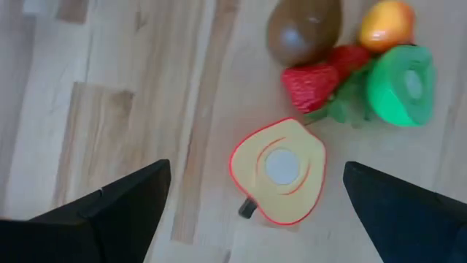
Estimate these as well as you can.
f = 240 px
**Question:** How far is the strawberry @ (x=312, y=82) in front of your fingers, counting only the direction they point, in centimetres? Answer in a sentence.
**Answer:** The axial distance from the jaws to the strawberry @ (x=312, y=82) is 4.4 cm.

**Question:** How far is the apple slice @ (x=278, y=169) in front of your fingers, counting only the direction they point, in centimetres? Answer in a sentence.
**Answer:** The axial distance from the jaws to the apple slice @ (x=278, y=169) is 2.6 cm.

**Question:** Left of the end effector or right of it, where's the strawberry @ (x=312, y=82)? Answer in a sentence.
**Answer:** Relative to my fingers, the strawberry @ (x=312, y=82) is on my right.

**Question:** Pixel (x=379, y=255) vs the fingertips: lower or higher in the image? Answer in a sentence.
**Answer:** Pixel (x=379, y=255) is lower in the image.

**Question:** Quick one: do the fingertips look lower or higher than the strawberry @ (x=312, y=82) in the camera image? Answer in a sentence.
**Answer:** In the camera image, the fingertips appear lower than the strawberry @ (x=312, y=82).

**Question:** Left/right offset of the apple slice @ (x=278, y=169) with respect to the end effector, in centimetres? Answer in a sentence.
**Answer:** The TCP must translate sideways to align with the apple slice @ (x=278, y=169), by 1.5 cm to the right.

